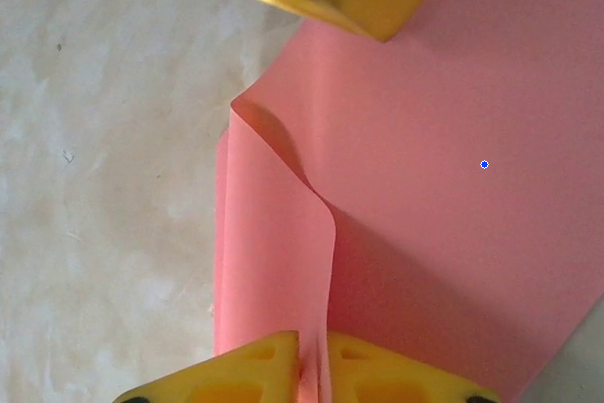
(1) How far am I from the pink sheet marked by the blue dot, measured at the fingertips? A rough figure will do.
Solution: 6 cm
